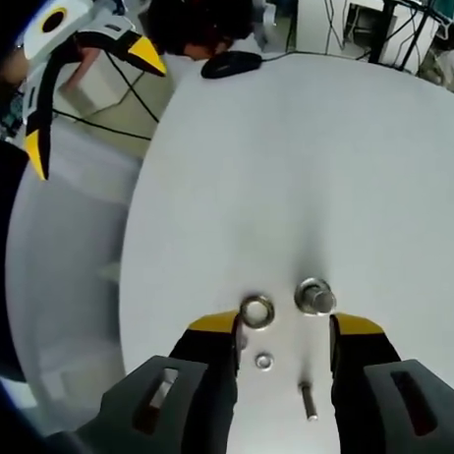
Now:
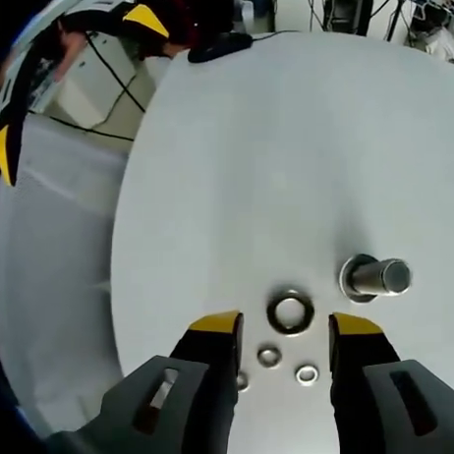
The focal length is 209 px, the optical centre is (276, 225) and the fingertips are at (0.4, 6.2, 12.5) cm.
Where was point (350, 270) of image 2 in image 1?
[303, 289]
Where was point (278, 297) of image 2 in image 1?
[247, 300]
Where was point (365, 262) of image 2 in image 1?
[316, 285]
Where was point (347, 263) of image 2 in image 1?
[302, 283]
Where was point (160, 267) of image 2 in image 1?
[163, 268]
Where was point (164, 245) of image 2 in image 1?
[168, 250]
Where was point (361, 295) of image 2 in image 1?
[309, 309]
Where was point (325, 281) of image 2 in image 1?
[285, 293]
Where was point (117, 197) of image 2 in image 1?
[130, 199]
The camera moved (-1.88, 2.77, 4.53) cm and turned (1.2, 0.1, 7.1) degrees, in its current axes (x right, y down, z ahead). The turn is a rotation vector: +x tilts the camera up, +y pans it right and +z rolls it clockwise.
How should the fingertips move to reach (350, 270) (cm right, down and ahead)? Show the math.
Same point in image 1: (303, 289)
Lens distortion: small
With the camera's turn undone = (303, 289) rotated by (-1.2, -0.1, -7.1) degrees = (311, 290)
Disparity in x = 311 − 350 = -39 px
Pixels from centre = 311 − 276 = 35 px
Depth = (focal length × move right − pixels from centre × move ahead) ÷ disparity = (209 × (-1.88) − 35 × 4.53) ÷ (-39) = (-392.92 − 158.55) ÷ (-39) = -551.47 ÷ (-39) = 14.1 cm
Right of the camera ≈ 5.3 cm
Down from the camera ≈ 3.3 cm
Offset = (right, down, depth) − fingertips = (5.3, 3.3, 14.1) − (0.4, 6.2, 12.5) = (4.9, -2.9, 1.6) cm
Between the fingers? no
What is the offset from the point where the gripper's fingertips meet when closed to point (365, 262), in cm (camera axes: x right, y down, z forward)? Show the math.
Same point in image 1: (316, 285)
Lens distortion: small
With the camera's turn undone = (316, 285) rotated by (-1.2, -0.1, -7.1) degrees = (323, 284)
Disparity in x = 323 − 365 = -42 px
Pixels from centre = 323 − 276 = 47 px
Depth = (focal length × move right − pixels from centre × move ahead) ÷ disparity = (209 × (-1.88) − 47 × 4.53) ÷ (-42) = (-392.92 − 212.91) ÷ (-42) = -605.83 ÷ (-42) = 14.4 cm
Right of the camera ≈ 6.6 cm
Down from the camera ≈ 2.8 cm
Offset = (right, down, depth) − fingertips = (6.6, 2.8, 14.4) − (0.4, 6.2, 12.5) = (6.2, -3.4, 1.9) cm
Between the fingers? no
